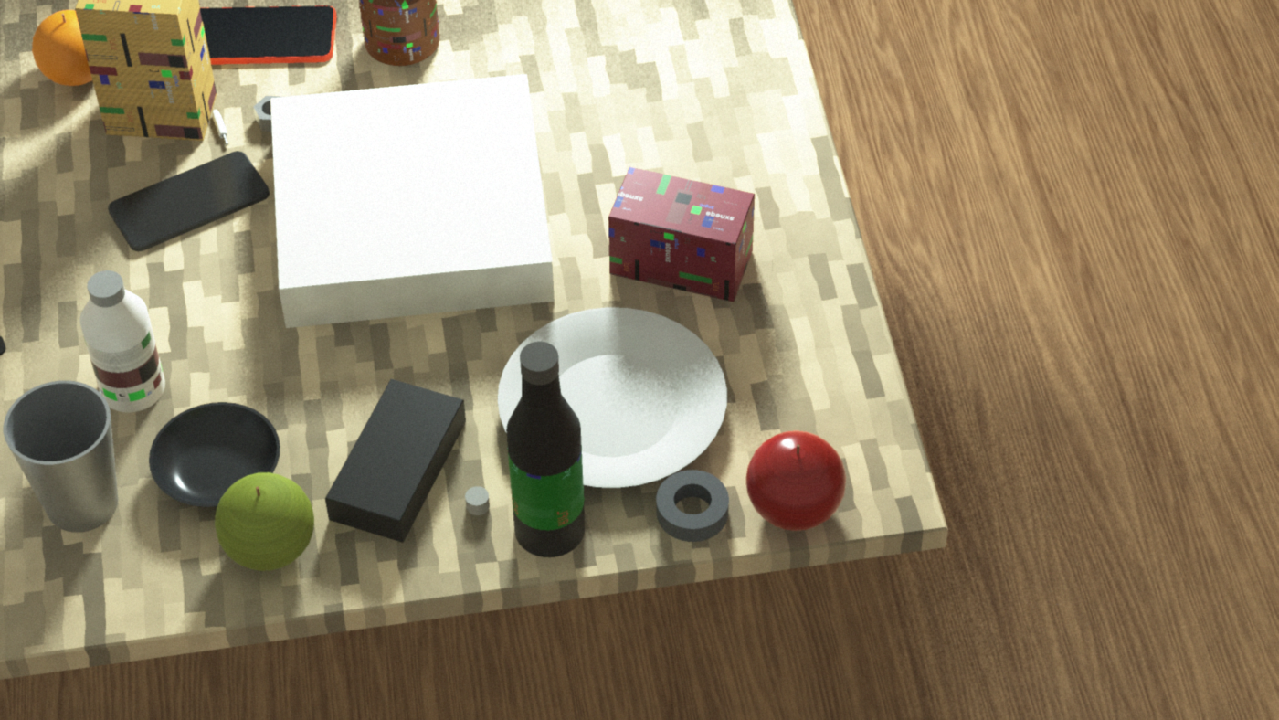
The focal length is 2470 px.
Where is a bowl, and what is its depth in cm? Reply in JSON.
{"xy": [212, 451], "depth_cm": 214.0}
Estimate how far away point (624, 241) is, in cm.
222.8
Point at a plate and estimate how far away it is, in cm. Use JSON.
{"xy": [629, 392], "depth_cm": 217.8}
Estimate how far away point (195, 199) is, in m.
2.322
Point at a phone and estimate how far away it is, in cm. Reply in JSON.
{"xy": [269, 34], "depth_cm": 246.2}
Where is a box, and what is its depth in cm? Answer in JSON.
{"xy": [396, 460], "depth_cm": 209.6}
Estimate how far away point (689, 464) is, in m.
2.132
